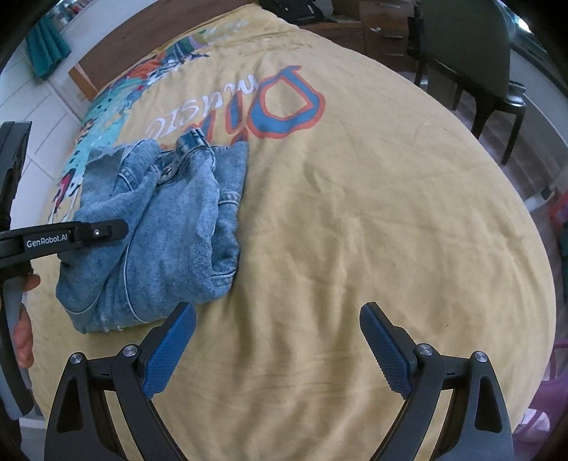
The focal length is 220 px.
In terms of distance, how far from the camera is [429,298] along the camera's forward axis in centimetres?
14.7

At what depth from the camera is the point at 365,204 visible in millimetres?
191

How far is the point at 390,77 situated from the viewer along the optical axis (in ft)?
0.961

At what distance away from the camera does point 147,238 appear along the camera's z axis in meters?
0.189

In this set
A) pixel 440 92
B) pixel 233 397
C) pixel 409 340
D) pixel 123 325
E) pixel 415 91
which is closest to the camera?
pixel 409 340

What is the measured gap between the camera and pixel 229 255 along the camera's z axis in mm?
192

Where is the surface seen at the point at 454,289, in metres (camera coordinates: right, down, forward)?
(0.149, 0.040, 0.142)

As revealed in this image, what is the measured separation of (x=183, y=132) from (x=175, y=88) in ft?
1.053

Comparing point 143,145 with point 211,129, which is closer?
point 143,145

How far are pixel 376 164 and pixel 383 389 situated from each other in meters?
0.214

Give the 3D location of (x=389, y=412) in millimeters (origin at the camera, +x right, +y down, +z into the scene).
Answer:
(87, 136, 119)

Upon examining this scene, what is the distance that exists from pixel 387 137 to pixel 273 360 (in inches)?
10.52

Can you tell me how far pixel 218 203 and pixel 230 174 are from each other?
4.3 centimetres

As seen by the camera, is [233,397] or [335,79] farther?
[335,79]

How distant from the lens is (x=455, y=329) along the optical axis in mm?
127

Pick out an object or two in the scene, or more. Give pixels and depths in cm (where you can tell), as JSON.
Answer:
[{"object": "chair", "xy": [469, 60]}, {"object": "bedspread", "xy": [355, 231], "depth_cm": 18.4}, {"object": "folded jacket", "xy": [156, 231], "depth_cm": 19.1}]

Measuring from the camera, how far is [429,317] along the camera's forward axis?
140mm

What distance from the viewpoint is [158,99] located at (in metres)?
0.476
